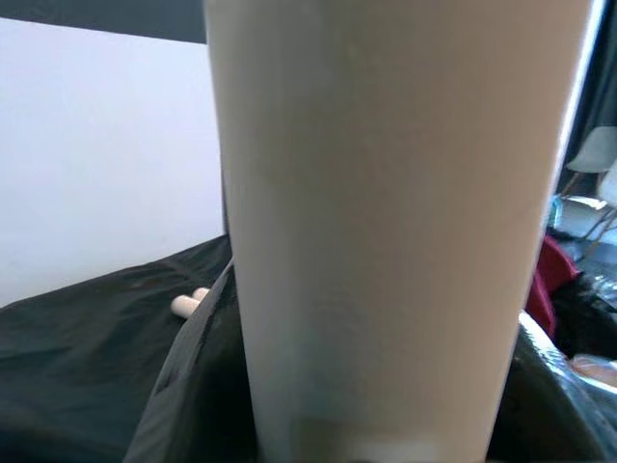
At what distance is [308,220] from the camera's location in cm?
5.4

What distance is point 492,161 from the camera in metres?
0.048

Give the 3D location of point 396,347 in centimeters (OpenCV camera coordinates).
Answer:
(1.2, 1.7, 5.7)

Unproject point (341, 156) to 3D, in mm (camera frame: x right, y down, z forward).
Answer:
(4, -9, 49)

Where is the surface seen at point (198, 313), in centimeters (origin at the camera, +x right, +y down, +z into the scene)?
(-2.0, 1.5, 7.1)

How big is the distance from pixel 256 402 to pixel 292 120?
0.145 ft

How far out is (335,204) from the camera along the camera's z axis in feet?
0.169

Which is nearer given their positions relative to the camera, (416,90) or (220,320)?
(416,90)

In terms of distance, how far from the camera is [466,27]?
1.65 inches

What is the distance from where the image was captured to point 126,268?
27.09 inches

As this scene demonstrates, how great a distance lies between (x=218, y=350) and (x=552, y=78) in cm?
5.9

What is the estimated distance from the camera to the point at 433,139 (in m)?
0.047

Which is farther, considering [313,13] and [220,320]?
[220,320]

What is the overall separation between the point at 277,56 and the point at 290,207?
19 mm

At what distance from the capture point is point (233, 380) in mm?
63

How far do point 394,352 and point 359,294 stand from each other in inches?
0.42

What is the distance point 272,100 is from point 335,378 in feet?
0.137

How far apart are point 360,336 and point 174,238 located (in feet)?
2.481

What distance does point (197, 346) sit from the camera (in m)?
0.062

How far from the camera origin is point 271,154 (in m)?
0.053
